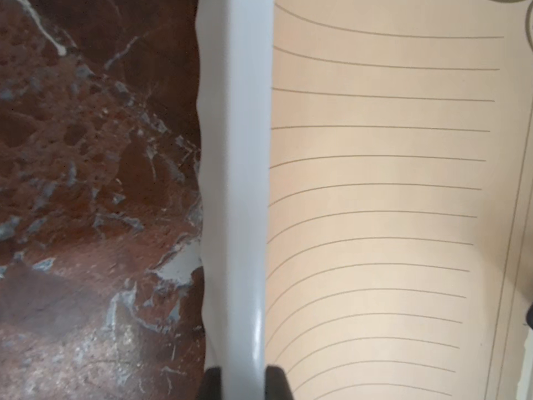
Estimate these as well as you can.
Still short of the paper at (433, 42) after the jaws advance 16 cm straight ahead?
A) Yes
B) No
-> B) No
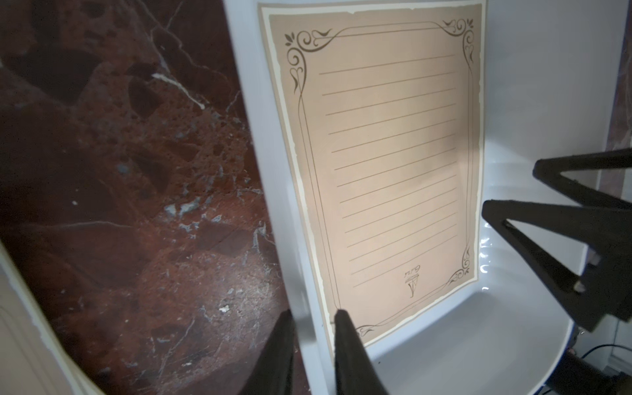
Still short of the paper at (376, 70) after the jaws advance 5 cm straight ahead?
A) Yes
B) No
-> A) Yes
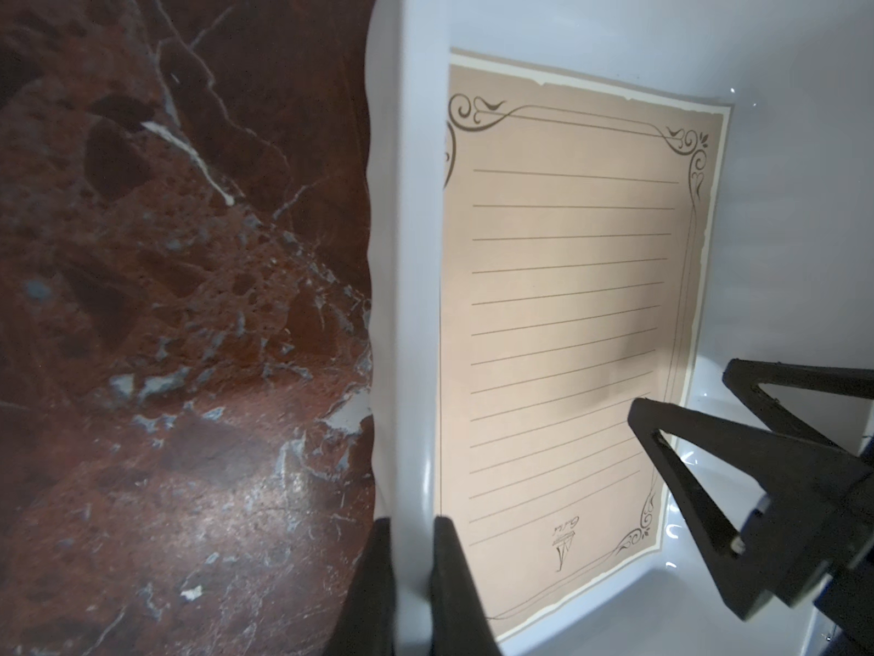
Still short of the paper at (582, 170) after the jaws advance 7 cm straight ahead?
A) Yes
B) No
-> A) Yes
